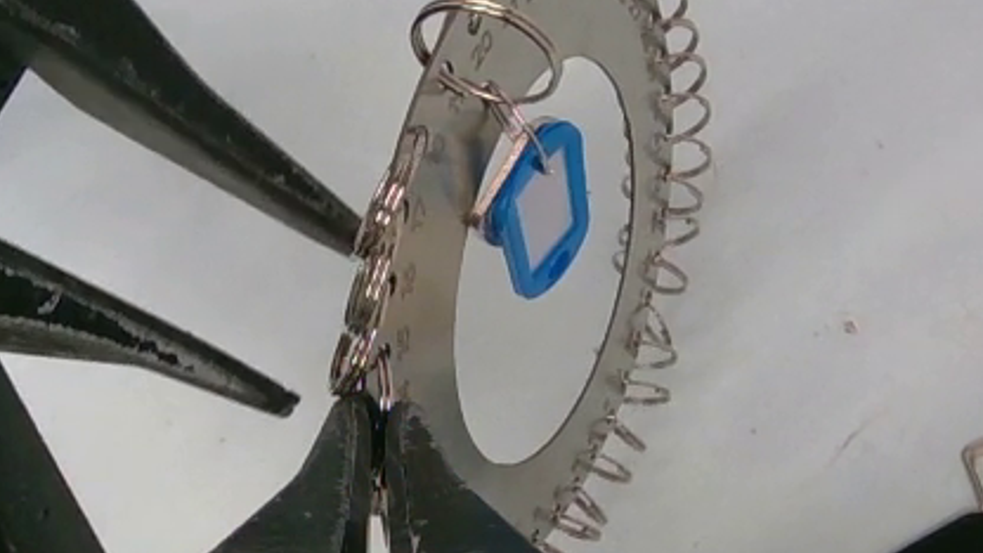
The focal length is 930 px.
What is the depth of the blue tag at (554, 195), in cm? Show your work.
True span ≈ 2.9 cm
Edges: (508, 273), (583, 147)
Apparent span = √((583 - 508)² + (273 - 147)²) = 147 px
Distance = focal length × true span / apparent span = 930 × 2.9 / 147 = 18.3 cm
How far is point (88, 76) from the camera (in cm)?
14.0
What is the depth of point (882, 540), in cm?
27.4
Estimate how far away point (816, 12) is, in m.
0.336
